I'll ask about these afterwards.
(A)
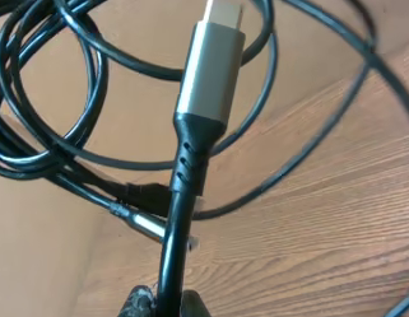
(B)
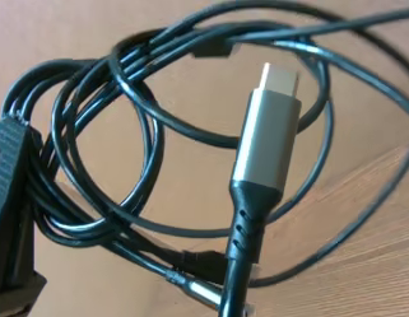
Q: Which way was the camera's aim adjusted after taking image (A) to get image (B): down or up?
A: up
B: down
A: A: up
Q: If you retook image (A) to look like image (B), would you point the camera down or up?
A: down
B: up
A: B: up
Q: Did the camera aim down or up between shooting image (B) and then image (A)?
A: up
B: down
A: B: down
